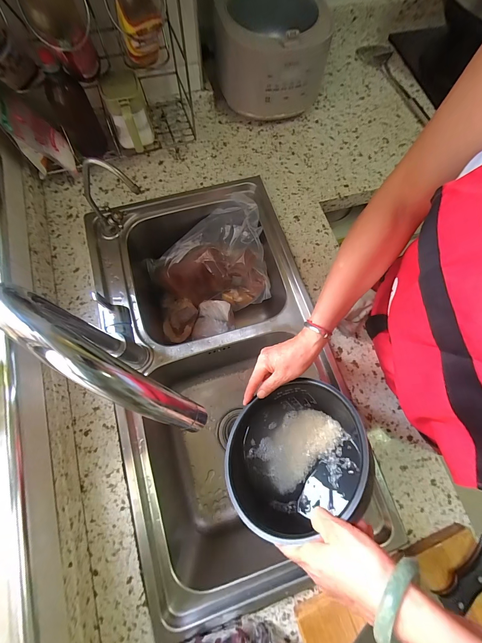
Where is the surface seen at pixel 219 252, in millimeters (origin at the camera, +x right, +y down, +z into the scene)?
(-50, -162, 642)

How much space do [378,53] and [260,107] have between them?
1.560 ft

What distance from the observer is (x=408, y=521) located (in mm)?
439

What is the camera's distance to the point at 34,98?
51.2 centimetres

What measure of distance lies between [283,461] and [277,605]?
0.646 ft

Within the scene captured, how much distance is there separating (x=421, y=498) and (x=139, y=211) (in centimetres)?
75.5

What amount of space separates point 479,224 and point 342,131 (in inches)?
25.63

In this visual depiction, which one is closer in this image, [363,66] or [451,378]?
[451,378]

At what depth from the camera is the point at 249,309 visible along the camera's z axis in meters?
0.746

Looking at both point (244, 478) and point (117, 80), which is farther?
point (117, 80)

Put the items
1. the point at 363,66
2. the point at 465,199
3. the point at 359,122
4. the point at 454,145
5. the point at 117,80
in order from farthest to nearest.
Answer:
the point at 363,66
the point at 359,122
the point at 117,80
the point at 454,145
the point at 465,199

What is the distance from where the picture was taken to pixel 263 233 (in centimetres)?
60.6

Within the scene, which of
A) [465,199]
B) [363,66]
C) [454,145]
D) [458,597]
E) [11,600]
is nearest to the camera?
[465,199]

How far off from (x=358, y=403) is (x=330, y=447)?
10.2 centimetres

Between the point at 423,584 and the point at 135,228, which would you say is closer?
the point at 423,584

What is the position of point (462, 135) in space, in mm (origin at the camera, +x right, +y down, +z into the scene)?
(187, -157, 230)

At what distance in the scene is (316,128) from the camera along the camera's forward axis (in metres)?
0.693

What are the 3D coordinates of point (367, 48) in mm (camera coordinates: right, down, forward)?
(371, -802, 801)

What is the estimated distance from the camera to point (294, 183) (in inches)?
24.98

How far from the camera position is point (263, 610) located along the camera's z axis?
39.8 cm

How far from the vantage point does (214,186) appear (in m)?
0.617

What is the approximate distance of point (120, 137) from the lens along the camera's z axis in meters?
0.572

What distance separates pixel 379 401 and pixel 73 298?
1.987ft
